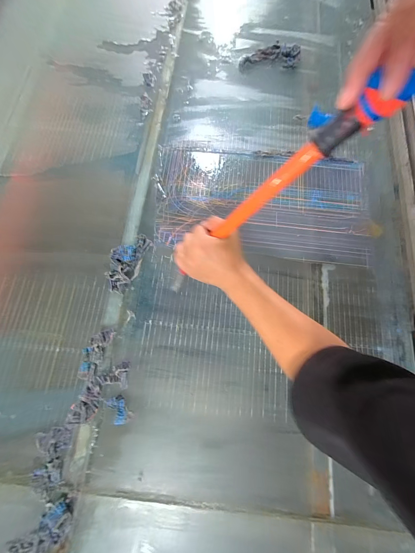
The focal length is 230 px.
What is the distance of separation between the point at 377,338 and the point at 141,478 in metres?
0.48

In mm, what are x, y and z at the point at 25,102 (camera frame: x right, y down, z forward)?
(-457, -438, 585)

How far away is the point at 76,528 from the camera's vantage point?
1.172 ft

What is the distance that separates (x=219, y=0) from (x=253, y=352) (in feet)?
3.31

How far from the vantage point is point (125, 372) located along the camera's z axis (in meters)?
0.41

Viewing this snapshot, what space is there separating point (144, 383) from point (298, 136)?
0.64m

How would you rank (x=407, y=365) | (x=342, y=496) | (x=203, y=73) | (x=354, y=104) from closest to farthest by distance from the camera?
(x=354, y=104) < (x=342, y=496) < (x=407, y=365) < (x=203, y=73)

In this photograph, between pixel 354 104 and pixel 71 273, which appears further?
pixel 71 273

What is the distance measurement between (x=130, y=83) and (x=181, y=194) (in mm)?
375

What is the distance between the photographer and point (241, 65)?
62.7 cm

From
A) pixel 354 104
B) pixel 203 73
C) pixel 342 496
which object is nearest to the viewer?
pixel 354 104

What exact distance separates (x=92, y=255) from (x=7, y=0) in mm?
1014

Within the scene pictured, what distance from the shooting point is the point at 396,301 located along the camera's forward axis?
0.46 m

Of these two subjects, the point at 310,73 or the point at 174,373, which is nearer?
the point at 174,373

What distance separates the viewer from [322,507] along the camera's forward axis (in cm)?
37.3

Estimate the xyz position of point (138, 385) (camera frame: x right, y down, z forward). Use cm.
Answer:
(-12.1, 19.3, 41.2)

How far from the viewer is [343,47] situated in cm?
65.3

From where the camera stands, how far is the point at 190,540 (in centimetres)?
35.5

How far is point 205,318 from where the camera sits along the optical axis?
17.58 inches

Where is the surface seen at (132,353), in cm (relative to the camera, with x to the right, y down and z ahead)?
(-13.7, 14.1, 42.7)

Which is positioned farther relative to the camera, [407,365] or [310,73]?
[310,73]

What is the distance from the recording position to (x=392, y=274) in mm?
472

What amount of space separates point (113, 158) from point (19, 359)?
46.3 centimetres
